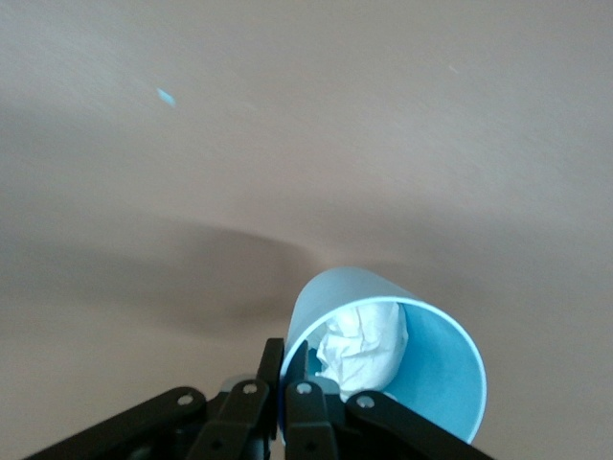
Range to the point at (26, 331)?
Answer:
0.239 meters
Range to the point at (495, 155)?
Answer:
0.258 meters
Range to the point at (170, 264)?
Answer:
0.242 meters
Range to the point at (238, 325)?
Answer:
0.258 meters
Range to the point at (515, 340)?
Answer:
0.295 meters
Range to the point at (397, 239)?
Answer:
0.261 meters
